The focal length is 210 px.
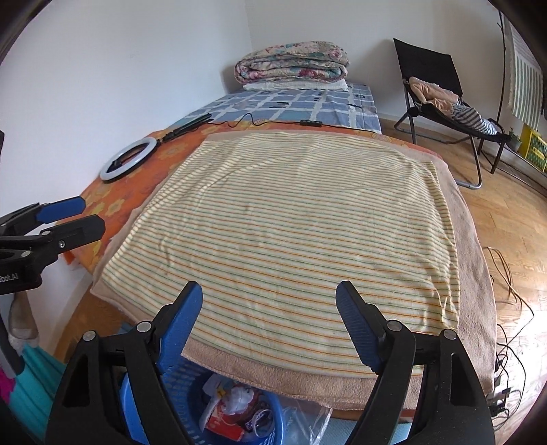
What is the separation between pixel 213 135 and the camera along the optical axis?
563mm

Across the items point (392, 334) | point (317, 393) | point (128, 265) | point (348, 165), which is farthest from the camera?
point (348, 165)

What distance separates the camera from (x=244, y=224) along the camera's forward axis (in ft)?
1.004

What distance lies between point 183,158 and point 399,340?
1.938ft

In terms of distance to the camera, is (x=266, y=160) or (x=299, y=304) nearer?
(x=299, y=304)

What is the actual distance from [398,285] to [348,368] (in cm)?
11.5

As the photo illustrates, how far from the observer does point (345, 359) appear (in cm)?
17.1

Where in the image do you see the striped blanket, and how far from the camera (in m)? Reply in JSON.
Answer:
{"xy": [291, 233], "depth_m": 0.287}

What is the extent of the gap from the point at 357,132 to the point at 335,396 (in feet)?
1.994

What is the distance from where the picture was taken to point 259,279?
24.6 cm

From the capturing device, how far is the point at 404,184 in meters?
0.324

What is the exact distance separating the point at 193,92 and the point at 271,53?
52.5 centimetres

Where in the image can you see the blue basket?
(273, 421)

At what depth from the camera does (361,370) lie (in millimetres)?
158

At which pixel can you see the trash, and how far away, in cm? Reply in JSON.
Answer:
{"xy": [236, 403], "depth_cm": 28.3}

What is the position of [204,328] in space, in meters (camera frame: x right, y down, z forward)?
(-0.073, 0.114, 0.211)

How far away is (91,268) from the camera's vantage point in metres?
0.301

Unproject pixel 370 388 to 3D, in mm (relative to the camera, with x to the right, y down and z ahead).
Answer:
(102, 161, 146)

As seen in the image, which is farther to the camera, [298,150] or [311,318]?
[298,150]

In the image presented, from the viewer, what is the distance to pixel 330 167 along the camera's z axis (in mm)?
381
